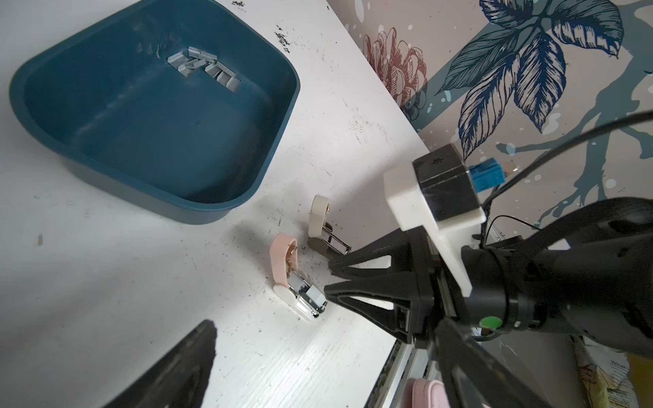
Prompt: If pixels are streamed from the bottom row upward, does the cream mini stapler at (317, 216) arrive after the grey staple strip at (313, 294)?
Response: yes

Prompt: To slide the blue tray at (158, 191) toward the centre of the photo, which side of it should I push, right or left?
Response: left

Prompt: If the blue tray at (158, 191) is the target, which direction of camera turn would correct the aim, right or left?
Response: left

